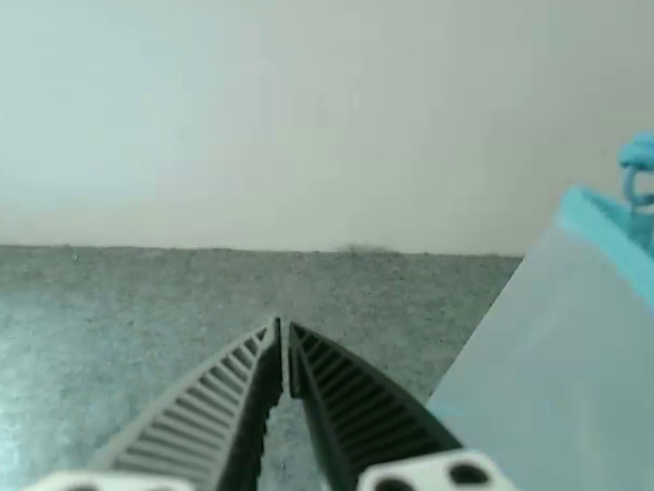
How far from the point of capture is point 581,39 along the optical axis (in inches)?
17.41

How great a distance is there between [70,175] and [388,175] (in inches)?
13.68

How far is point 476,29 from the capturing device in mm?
443

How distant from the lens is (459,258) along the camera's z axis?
53.5 centimetres

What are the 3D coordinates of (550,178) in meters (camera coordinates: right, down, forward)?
(0.242, -0.073, 0.524)

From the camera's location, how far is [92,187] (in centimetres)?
53.4

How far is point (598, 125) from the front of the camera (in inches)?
19.36

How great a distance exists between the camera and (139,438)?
0.270 ft

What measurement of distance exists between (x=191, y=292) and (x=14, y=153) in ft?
0.846

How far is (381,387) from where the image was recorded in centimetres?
9.6

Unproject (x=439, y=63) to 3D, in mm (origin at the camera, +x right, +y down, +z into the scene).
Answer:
(108, -175, 465)

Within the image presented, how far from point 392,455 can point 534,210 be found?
0.519 m

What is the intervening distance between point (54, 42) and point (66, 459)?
366mm

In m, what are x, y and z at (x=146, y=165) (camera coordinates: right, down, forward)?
(-0.197, -0.087, 0.525)

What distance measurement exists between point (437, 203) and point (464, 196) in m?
0.031

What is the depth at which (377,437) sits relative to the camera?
8.4 cm

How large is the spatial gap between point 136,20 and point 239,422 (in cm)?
45.1

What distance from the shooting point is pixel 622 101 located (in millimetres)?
475
